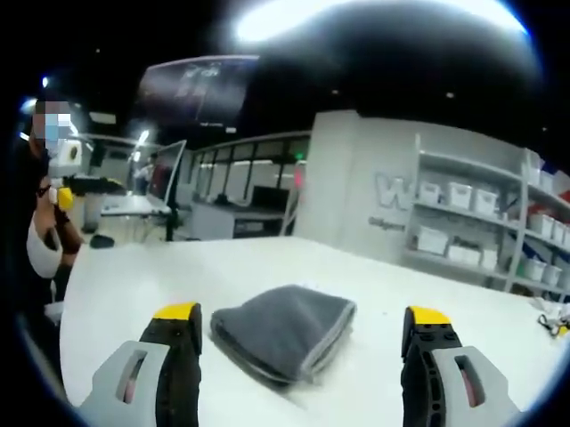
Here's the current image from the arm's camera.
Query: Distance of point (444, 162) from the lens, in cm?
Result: Approximately 160.3 cm.
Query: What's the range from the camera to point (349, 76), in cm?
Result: Approximately 194.6 cm.
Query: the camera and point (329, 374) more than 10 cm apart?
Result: Yes.
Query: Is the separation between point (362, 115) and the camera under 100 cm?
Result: No.
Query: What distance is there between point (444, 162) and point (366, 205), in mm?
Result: Approximately 1291 mm.
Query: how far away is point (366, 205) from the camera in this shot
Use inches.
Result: Approximately 101.8 in.
